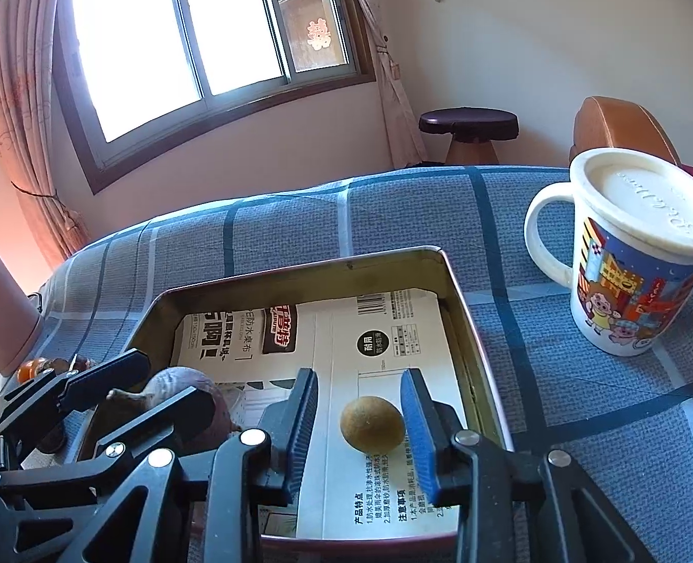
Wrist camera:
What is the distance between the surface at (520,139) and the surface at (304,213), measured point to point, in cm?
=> 221.7 cm.
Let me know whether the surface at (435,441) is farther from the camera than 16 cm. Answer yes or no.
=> No.
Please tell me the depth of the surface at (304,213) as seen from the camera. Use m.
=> 0.247 m.
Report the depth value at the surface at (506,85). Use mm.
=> 1627 mm.
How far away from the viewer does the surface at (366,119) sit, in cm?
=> 191.8 cm.
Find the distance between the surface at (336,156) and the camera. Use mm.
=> 1802 mm.
